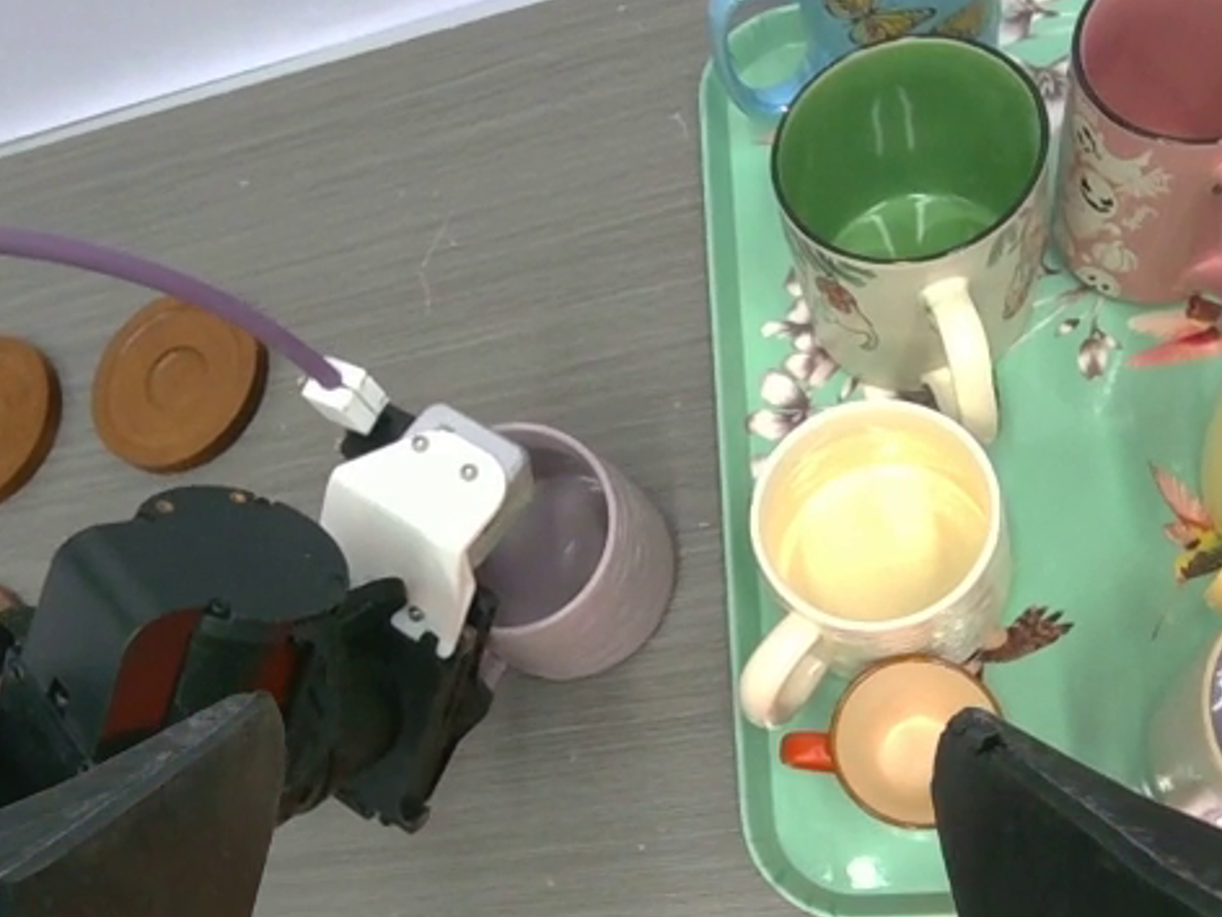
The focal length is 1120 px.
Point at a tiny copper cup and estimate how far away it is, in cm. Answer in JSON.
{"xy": [899, 736], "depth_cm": 42.2}
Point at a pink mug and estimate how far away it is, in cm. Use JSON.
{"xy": [1197, 73], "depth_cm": 42.6}
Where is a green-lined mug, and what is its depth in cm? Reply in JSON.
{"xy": [910, 151], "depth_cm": 48.1}
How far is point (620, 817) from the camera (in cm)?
50.0
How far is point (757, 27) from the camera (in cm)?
51.3
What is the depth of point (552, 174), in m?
0.60
